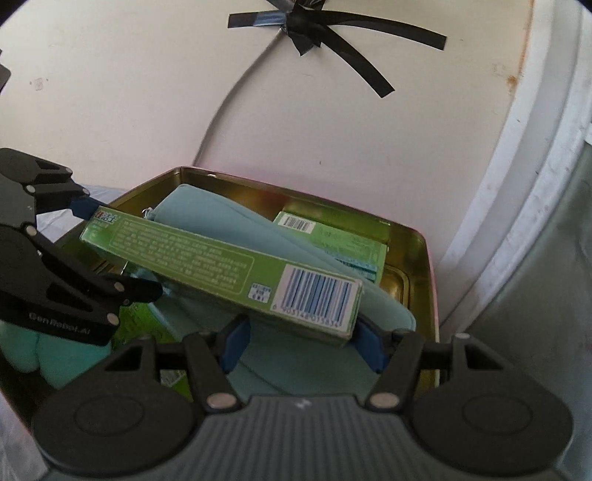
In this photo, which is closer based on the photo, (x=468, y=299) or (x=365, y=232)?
(x=365, y=232)

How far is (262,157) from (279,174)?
27 mm

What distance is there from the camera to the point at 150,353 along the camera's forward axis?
2.71 inches

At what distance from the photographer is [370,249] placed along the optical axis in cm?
22.0

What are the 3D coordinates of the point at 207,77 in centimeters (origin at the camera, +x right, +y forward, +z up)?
(-9.9, 22.9, 18.6)

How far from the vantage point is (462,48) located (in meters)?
0.171

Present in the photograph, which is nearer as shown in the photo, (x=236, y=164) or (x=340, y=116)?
(x=340, y=116)

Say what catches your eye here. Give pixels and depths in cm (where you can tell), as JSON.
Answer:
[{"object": "tin", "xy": [426, 266], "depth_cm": 21.0}, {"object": "taped cable", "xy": [229, 96]}]

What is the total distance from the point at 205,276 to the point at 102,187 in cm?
34.9

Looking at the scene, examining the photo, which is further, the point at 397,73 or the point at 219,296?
the point at 397,73

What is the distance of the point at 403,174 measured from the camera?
26.9 cm

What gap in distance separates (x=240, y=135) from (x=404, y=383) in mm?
279

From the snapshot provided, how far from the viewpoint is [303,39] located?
197mm

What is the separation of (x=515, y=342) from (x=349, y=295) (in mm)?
275

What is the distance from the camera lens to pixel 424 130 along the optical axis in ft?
0.769

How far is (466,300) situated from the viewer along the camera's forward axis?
325 mm

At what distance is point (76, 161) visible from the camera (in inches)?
12.11

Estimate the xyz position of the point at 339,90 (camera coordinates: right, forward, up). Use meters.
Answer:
(0.035, 0.226, 0.159)
